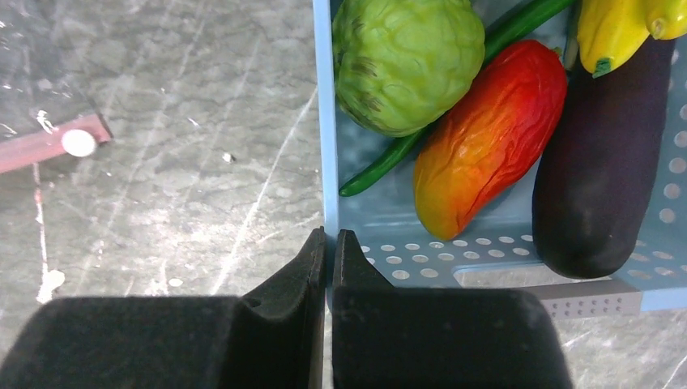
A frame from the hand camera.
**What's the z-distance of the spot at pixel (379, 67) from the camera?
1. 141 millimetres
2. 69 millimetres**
1

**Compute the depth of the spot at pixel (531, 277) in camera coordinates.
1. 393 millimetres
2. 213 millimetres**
2

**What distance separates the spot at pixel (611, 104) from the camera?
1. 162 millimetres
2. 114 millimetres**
1

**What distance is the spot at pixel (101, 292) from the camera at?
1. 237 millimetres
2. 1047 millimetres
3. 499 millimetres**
1

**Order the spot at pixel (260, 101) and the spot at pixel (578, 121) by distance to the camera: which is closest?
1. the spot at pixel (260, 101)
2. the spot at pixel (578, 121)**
2

